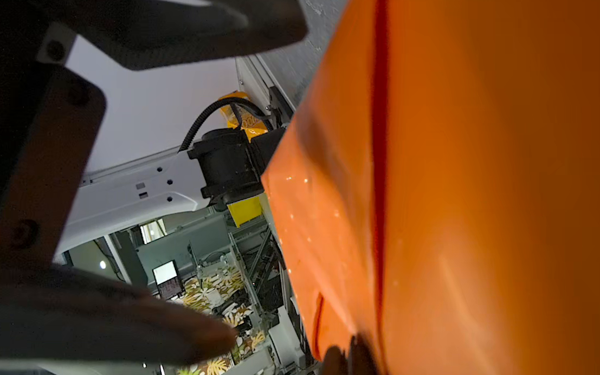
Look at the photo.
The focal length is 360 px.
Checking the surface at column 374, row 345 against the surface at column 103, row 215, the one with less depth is the surface at column 374, row 345.
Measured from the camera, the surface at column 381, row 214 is 7 cm away.
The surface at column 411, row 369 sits 7 cm from the camera.
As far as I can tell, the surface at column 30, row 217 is 11 cm from the camera.
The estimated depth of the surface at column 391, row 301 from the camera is 7 cm.
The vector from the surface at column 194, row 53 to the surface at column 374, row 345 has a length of 8 cm.
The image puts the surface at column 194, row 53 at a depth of 10 cm.
